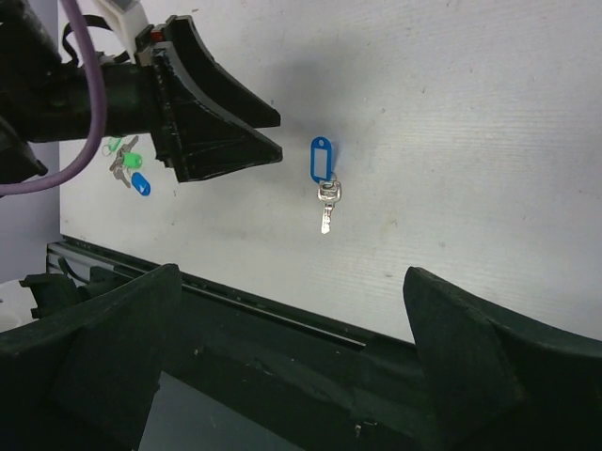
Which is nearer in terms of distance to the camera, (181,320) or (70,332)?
(70,332)

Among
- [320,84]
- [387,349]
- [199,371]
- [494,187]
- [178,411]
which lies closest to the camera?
[494,187]

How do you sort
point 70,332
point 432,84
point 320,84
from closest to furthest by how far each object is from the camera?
point 70,332
point 432,84
point 320,84

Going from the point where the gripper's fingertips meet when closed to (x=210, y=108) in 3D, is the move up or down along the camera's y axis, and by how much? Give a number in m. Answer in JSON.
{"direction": "up", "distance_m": 0.102}

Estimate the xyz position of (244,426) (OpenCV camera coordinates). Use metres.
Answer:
(-0.069, 0.253, 0.461)

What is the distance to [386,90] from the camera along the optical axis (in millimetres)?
329

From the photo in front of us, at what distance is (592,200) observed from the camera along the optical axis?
250 mm

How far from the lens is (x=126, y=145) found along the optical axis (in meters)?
0.57

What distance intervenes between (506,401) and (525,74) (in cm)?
26.9

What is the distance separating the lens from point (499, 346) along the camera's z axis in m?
0.08

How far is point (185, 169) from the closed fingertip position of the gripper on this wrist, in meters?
0.17

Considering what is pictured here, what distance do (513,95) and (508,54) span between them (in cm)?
3.1

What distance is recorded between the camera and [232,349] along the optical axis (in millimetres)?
463

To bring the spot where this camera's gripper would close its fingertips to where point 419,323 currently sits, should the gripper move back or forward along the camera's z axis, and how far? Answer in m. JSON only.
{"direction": "back", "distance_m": 0.019}

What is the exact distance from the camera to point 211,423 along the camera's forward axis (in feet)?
1.63

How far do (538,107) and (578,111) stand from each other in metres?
0.02

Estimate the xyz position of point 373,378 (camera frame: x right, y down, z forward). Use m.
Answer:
(0.072, 0.148, 0.353)

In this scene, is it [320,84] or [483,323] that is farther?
[320,84]

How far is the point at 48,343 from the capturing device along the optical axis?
7.0cm

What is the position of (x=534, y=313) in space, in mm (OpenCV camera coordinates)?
(176, 67, 274)

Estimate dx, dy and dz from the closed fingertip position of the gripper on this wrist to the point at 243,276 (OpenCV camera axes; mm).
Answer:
(-64, 45, 298)

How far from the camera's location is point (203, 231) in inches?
19.01

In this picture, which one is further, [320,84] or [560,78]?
[320,84]

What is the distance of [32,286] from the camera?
0.48m

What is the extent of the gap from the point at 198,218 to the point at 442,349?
0.42 m

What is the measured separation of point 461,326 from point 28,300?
0.54 m

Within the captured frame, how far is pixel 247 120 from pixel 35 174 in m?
0.18
